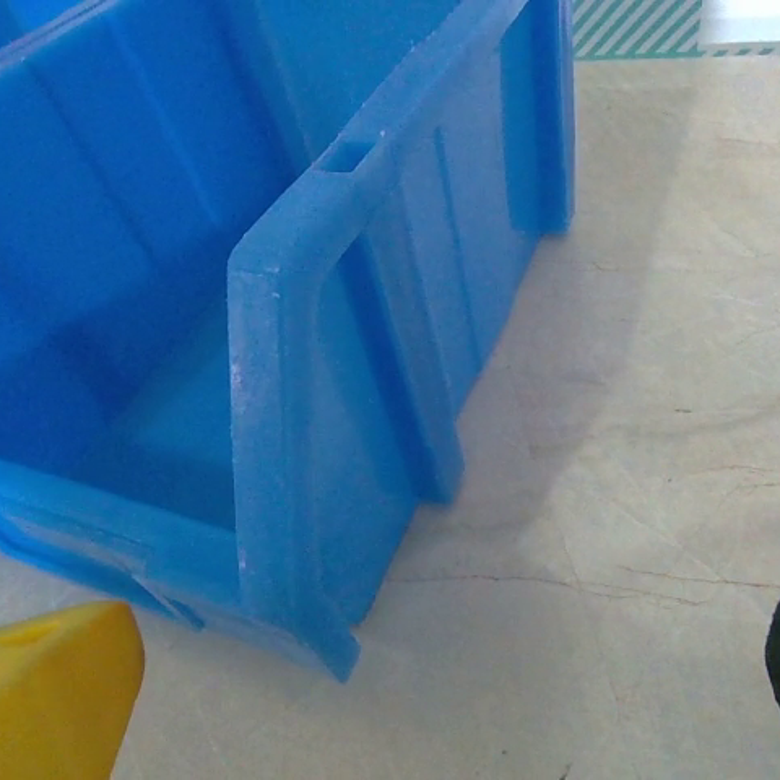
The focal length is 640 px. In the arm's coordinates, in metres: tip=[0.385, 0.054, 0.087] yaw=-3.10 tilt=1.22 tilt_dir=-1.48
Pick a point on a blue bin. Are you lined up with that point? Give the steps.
Blue bin: at (125, 252)
Spot straight below the gripper: (502, 765)
Error right in the image ≈ -0.122 m
Error up in the image ≈ 0.156 m
Image right, in the arm's axes = (cos(yaw), sin(yaw)) = (cos(-3.10), sin(-3.10)) = (-0.999, -0.042)
Image up, in the arm's axes = (-sin(yaw), cos(yaw)) = (0.042, -0.999)
Move = error right * image right + error up * image up = -0.122 * (-0.999, -0.042) + 0.156 * (0.042, -0.999) = (0.128, -0.151) m
Goal = tip + move = (0.385, 0.054) + (0.128, -0.151) = (0.513, -0.097) m
Distance to move = sqrt(0.128^2 + (-0.151)^2) = 0.198 m
Lined up (within 0.02 m)? 0.198 >= 0.02, so no
